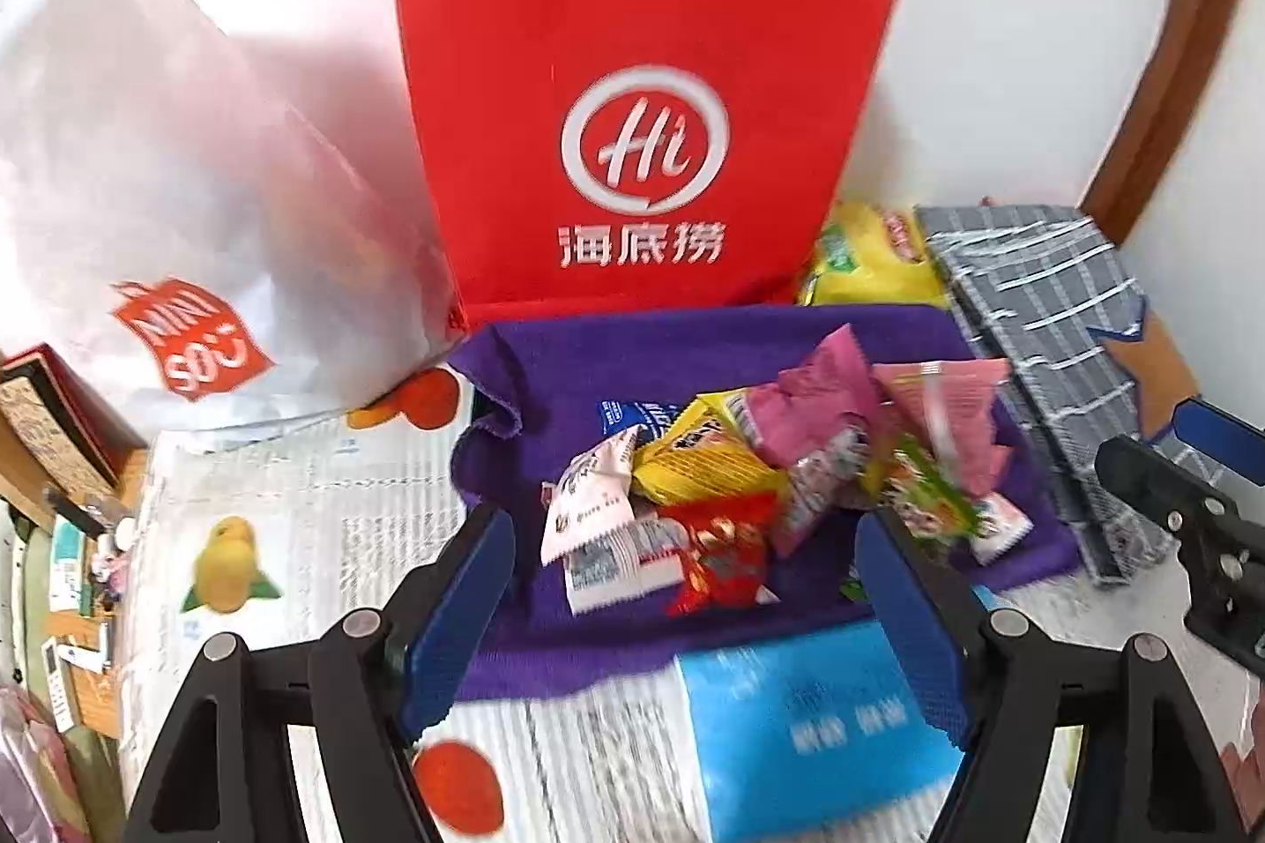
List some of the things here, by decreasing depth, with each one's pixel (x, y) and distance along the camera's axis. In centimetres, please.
gray striped cloth: [1030, 285]; 40.8 cm
yellow snack packet: [864, 253]; 39.1 cm
purple cloth: [541, 385]; 33.4 cm
blue snack packet: [654, 420]; 30.4 cm
pink snack packet: [796, 415]; 27.6 cm
pink snack packet: [815, 480]; 26.8 cm
white snack packet: [1002, 524]; 26.7 cm
pink snack packet: [948, 402]; 26.6 cm
yellow snack packet: [702, 456]; 25.9 cm
white snack packet: [641, 558]; 25.3 cm
green snack packet: [932, 508]; 25.1 cm
white snack packet: [590, 501]; 24.5 cm
red snack packet: [724, 560]; 23.5 cm

